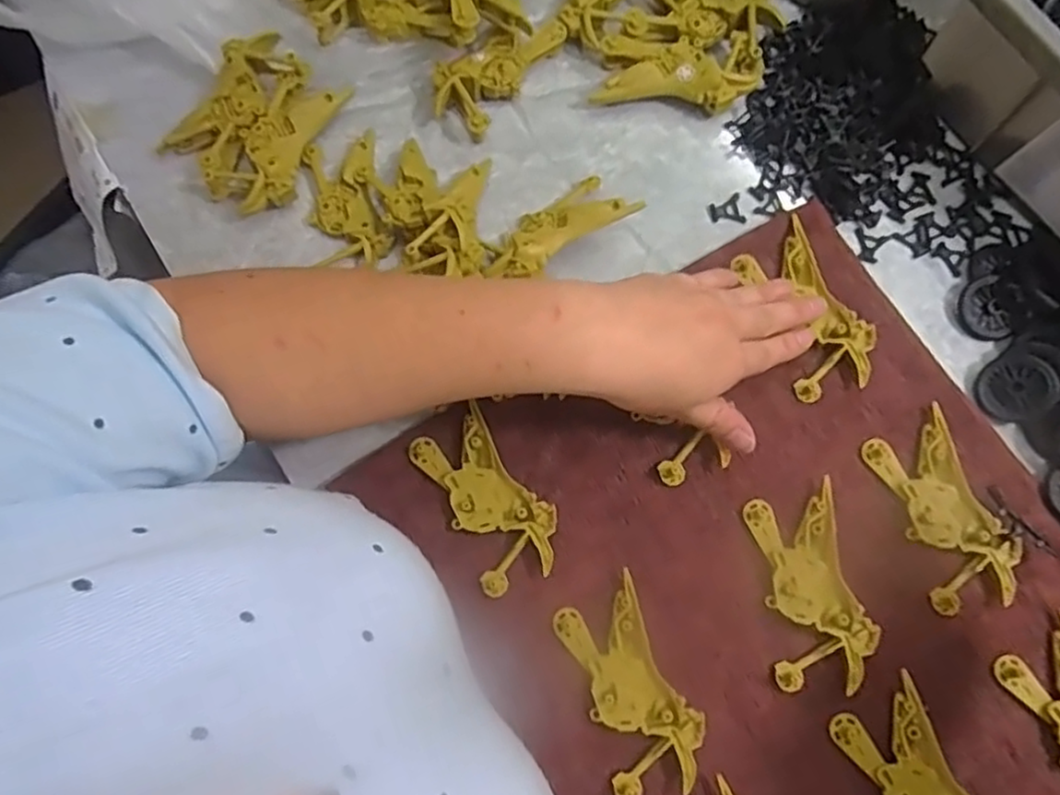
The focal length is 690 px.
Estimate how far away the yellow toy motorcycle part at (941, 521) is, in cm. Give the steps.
Edge pixels: (924, 423), (1010, 605)
Physical size: about 10.9 cm
Size in the image = sqrt((1010 - 924)^2 + (605 - 423)^2) = 201 px
Distance from the camera = focal length * physical size / size in the image = 690 * 10.9 / 201 = 37.4 cm
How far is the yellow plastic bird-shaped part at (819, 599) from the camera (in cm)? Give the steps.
Edge pixels: (812, 496), (851, 696)
Physical size: about 10.8 cm
Size in the image = sqrt((851 - 812)^2 + (696 - 496)^2) = 204 px
Distance from the camera = focal length * physical size / size in the image = 690 * 10.8 / 204 = 36.5 cm
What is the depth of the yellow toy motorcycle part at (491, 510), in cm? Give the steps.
Edge pixels: (464, 417), (549, 573)
Physical size: about 10.0 cm
Size in the image = sqrt((549 - 464)^2 + (573 - 417)^2) = 178 px
Distance from the camera = focal length * physical size / size in the image = 690 * 10.0 / 178 = 38.8 cm
